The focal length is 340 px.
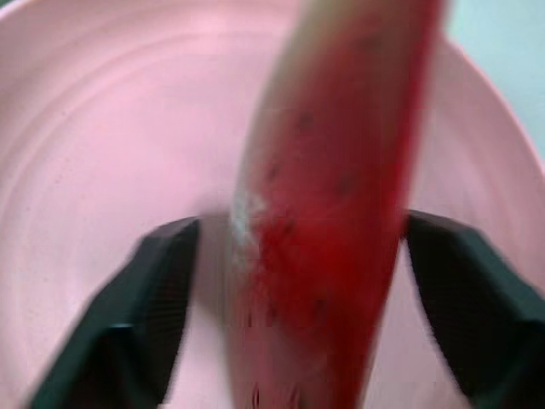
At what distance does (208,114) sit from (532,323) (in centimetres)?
10.3

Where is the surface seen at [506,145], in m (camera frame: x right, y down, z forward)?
(0.092, -0.023, 0.129)

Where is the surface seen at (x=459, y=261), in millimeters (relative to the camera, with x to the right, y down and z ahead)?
(42, 12, 72)

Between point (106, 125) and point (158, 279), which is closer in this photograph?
point (158, 279)

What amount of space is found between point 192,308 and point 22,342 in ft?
0.156

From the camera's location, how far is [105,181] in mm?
106

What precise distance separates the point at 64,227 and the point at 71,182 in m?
0.014

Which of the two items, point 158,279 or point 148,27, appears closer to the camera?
point 158,279

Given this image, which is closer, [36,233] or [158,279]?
[158,279]

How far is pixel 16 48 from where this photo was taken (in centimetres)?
9.5

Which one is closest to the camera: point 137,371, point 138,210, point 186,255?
point 137,371

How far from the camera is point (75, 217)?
10.2 cm

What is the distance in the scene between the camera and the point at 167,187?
10.8 cm

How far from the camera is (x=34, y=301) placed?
0.096 m

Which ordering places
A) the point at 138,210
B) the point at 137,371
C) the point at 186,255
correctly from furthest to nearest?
1. the point at 138,210
2. the point at 186,255
3. the point at 137,371

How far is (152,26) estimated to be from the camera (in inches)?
4.56

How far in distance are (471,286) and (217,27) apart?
11.6cm

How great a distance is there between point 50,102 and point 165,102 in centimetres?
3.5

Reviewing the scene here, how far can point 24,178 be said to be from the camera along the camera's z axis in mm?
98

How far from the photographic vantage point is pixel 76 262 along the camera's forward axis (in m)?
0.100

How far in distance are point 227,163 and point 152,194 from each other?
0.087 ft

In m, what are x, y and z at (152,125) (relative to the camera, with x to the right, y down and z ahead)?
(-0.039, -0.026, 0.113)

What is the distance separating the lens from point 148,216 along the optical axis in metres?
0.106
